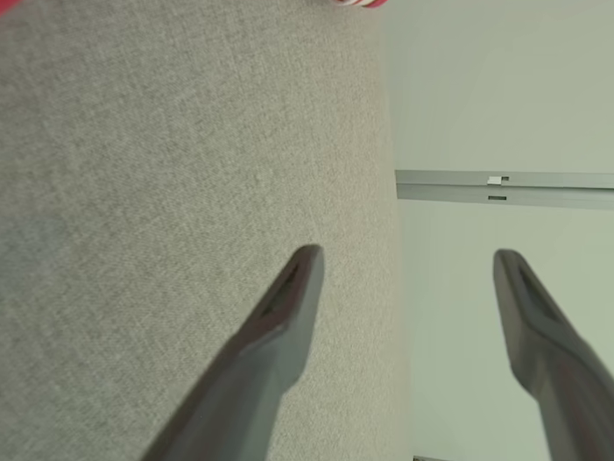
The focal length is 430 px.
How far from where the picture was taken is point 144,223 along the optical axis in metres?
0.121

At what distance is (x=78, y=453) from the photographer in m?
0.114

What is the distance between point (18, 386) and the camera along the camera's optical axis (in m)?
0.101

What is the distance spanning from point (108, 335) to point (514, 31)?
66.0 centimetres

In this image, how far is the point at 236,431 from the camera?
2.63 inches

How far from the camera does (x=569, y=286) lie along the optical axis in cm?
77.3

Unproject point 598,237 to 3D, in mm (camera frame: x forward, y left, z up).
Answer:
(697, -528, -11)

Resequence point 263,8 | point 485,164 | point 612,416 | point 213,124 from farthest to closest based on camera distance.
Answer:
1. point 485,164
2. point 263,8
3. point 213,124
4. point 612,416

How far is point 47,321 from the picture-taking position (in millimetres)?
104

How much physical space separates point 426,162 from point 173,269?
2.237 ft

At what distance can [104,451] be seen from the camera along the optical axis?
4.74 inches

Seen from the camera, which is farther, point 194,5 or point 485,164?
point 485,164

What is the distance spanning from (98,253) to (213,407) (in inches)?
2.31

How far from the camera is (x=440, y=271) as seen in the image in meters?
0.879

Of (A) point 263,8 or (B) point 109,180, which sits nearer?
(B) point 109,180

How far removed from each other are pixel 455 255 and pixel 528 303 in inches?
31.77

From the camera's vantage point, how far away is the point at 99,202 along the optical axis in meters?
0.110

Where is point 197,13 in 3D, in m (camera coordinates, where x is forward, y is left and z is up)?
(0.129, 0.030, 0.061)

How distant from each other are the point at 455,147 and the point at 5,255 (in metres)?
0.709

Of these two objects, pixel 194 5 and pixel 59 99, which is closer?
pixel 59 99

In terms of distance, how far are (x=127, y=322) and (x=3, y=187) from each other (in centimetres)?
4.4

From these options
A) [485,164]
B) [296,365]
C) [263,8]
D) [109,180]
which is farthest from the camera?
[485,164]

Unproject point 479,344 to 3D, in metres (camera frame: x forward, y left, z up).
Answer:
(0.942, -0.399, -0.269)
